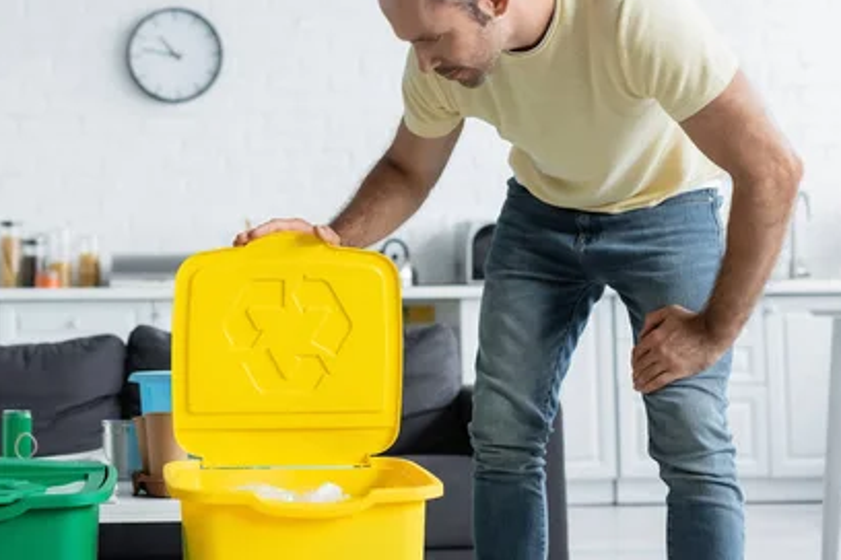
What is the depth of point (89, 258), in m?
5.598
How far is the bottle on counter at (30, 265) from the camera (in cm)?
557.0
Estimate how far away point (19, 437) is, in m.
2.873
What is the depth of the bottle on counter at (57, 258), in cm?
560.2
